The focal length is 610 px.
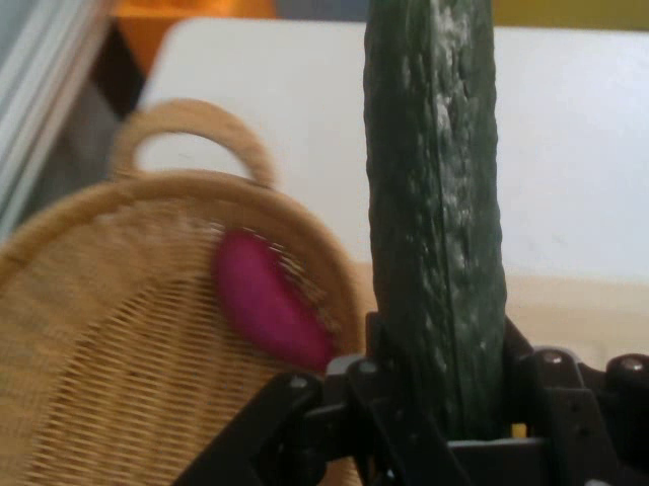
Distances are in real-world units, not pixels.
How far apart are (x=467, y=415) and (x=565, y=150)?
40.9 centimetres

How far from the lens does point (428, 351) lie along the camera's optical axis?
141 millimetres

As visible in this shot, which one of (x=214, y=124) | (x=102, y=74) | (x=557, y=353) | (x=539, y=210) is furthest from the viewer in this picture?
(x=102, y=74)

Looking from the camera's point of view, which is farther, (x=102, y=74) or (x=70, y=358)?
(x=102, y=74)

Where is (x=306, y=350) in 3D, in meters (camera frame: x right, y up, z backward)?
(-0.011, -0.068, -0.381)

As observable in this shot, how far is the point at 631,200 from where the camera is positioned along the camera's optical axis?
46.6 cm

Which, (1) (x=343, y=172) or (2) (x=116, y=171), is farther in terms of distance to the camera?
(1) (x=343, y=172)

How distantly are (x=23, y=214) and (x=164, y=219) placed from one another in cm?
30.4

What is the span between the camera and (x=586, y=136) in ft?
1.655

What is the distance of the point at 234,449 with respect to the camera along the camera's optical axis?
0.359 ft

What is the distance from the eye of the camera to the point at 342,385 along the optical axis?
0.139 m

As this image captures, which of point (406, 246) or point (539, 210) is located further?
point (539, 210)

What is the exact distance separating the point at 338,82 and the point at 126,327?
0.941 ft

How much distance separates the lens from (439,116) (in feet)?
0.449

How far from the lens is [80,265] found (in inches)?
16.61

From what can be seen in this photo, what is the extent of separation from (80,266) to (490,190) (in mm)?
347

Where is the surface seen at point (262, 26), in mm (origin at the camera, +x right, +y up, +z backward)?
(-62, 212, -606)

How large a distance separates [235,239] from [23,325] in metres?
0.151

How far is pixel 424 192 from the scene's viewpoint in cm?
13.9

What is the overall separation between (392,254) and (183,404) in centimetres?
29.2

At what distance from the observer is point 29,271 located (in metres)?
0.406

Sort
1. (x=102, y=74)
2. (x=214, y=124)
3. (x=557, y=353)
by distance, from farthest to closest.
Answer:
(x=102, y=74), (x=214, y=124), (x=557, y=353)

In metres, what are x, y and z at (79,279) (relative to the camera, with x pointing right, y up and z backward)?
(-0.168, -0.026, -0.424)
